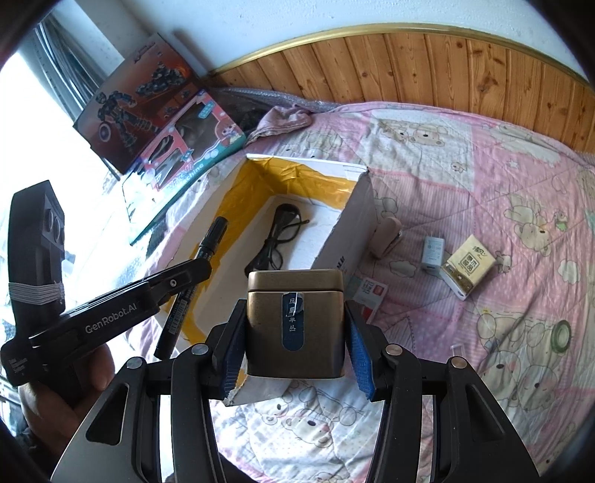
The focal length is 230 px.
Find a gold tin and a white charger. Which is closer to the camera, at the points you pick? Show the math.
Gold tin: pixel (296, 320), depth ≈ 10.1 cm
White charger: pixel (433, 251), depth ≈ 27.4 cm
Compare the depths: 10.1 < 27.4
Closer: gold tin
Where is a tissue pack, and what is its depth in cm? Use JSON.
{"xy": [470, 262], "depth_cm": 23.6}
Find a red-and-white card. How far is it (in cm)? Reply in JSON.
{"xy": [368, 295], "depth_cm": 28.9}
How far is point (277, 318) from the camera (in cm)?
10.2
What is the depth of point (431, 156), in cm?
36.6
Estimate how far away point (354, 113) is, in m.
0.52
